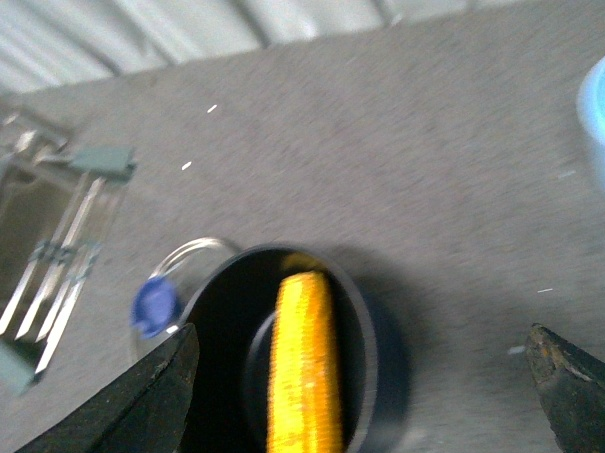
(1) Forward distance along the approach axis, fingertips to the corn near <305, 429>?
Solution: Approx. 9.0 cm
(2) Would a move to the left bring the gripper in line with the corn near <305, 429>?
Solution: Yes
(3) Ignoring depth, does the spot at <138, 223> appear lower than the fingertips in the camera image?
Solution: No
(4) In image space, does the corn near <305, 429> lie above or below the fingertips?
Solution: Below
